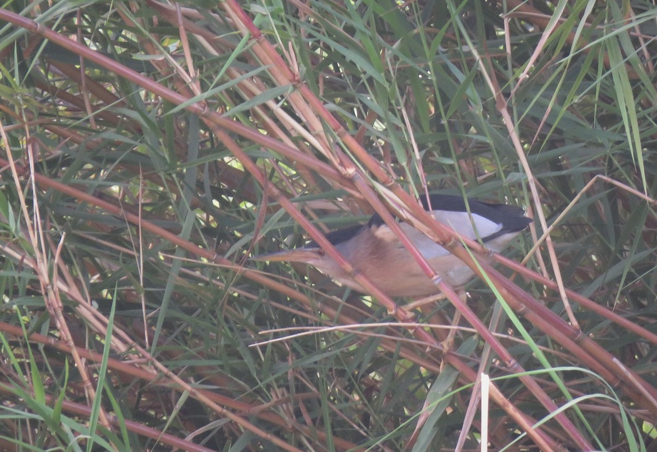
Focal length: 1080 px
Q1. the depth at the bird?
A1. 118.4 cm.

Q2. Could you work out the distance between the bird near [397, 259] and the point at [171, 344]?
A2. 27.7 cm.

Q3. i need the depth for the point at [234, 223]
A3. 116.7 cm.

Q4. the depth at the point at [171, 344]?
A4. 122.7 cm.

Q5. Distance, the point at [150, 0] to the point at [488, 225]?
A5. 44.8 cm.

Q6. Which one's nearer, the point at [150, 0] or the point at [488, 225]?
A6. The point at [150, 0].

